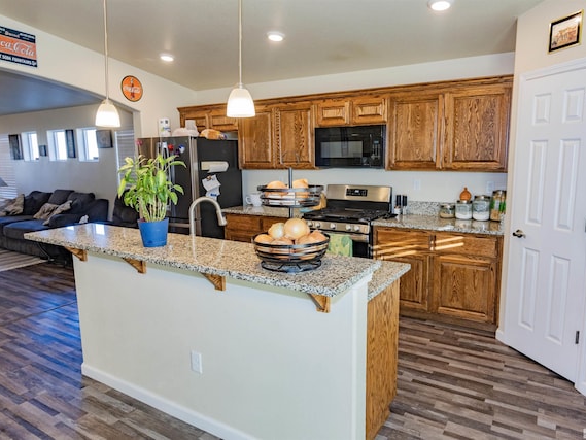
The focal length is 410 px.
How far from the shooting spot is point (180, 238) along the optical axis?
2.54 metres

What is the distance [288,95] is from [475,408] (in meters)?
3.78

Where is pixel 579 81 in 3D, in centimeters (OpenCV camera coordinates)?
(180, -87, 254)

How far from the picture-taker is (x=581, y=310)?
2592 mm

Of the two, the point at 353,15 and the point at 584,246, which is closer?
the point at 584,246

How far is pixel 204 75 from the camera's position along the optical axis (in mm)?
4925

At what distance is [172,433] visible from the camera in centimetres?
227

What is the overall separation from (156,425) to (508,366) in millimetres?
2419

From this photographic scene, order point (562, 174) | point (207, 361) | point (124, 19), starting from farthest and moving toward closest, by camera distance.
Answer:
point (124, 19)
point (562, 174)
point (207, 361)

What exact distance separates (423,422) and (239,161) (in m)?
3.59

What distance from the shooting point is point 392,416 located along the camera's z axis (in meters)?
2.36

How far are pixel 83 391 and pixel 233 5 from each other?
9.60ft

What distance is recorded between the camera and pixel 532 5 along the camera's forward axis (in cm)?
281

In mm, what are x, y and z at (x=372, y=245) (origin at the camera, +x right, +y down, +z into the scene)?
(761, 247, 3896)

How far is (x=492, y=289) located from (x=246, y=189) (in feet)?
10.4

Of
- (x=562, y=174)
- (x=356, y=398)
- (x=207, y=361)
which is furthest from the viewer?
(x=562, y=174)

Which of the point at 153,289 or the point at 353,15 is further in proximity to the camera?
the point at 353,15

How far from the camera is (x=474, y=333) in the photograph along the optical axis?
11.5ft

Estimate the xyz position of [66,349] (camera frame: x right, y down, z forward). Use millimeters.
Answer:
(-1824, 1044, 3283)

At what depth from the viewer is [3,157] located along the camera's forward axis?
9041mm

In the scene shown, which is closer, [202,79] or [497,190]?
[497,190]

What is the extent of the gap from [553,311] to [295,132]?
9.66ft

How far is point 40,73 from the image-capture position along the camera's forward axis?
12.8 ft
